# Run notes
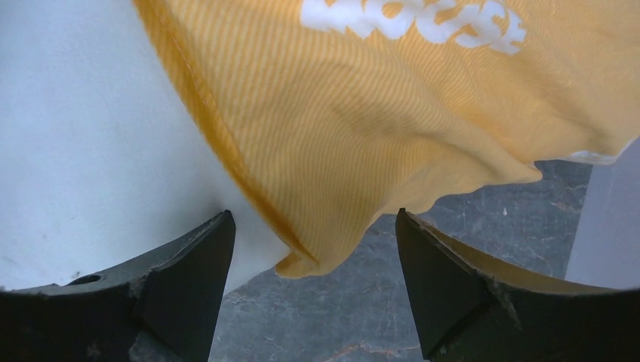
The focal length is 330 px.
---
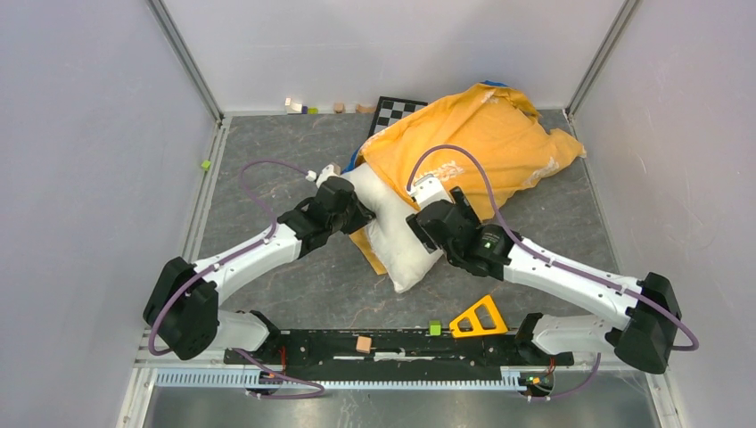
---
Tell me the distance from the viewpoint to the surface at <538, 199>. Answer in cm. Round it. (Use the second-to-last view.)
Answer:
45 centimeters.
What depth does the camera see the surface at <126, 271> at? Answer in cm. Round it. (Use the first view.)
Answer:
8 centimeters.
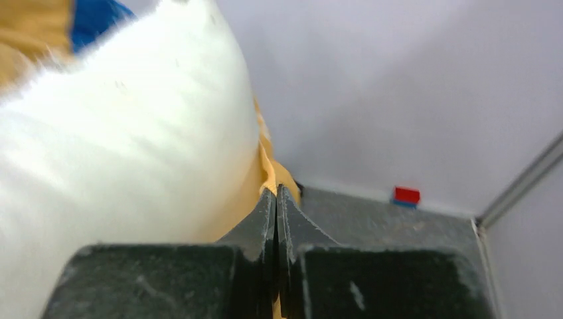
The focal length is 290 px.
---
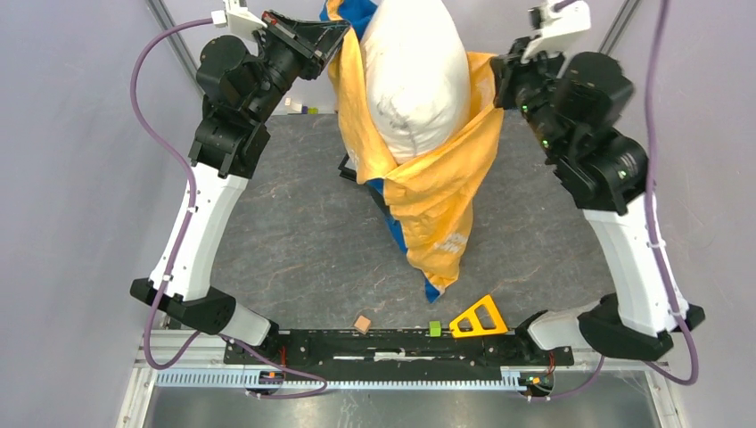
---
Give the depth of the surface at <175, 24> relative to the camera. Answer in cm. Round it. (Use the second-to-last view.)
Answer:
16 centimeters.
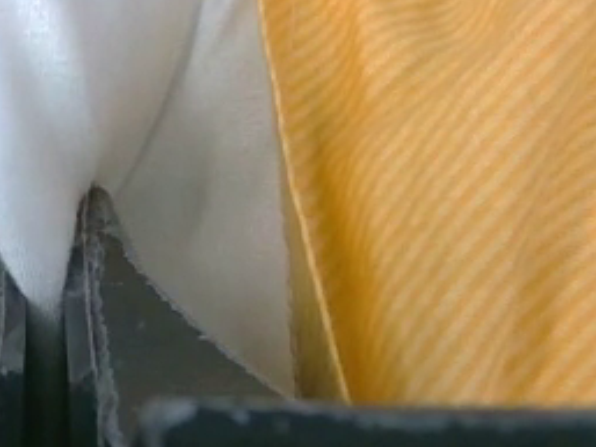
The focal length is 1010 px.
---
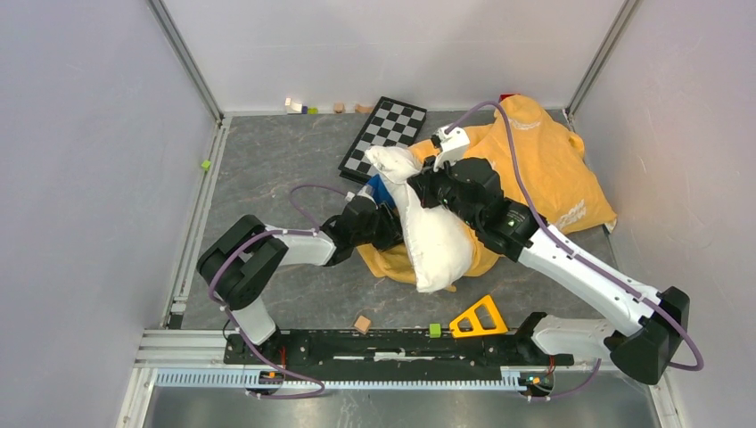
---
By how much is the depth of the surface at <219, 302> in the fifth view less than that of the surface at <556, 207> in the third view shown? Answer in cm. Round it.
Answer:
40 centimeters.
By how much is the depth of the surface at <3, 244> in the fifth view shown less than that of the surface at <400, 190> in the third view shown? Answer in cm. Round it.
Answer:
67 centimeters.
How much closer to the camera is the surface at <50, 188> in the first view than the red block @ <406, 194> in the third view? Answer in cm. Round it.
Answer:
64 centimeters.
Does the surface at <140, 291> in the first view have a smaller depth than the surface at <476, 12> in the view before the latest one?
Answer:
Yes.
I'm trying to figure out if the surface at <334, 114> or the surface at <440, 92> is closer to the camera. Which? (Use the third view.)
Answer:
The surface at <440, 92>.
